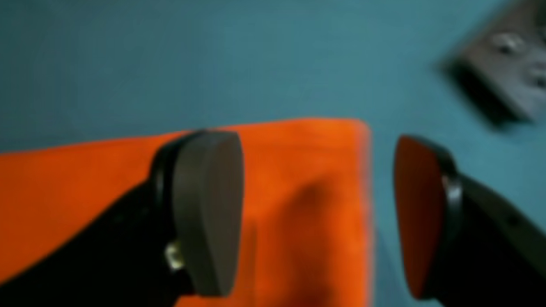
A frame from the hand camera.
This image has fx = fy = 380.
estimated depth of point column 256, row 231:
16.1 cm
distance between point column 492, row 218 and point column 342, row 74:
10.8 cm
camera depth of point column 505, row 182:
14.5 cm
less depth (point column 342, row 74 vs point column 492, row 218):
point column 492, row 218
